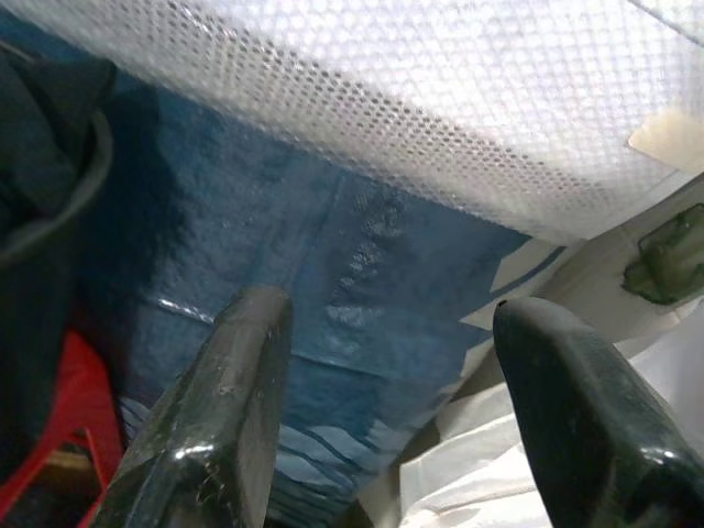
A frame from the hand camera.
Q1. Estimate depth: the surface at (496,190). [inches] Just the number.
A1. 13.7

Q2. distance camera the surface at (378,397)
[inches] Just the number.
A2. 19.4

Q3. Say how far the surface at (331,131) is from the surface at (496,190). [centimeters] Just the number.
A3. 13.8

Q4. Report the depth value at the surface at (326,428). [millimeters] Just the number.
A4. 514

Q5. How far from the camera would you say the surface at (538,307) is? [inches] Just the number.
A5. 3.6

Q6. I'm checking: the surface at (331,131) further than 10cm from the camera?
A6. Yes

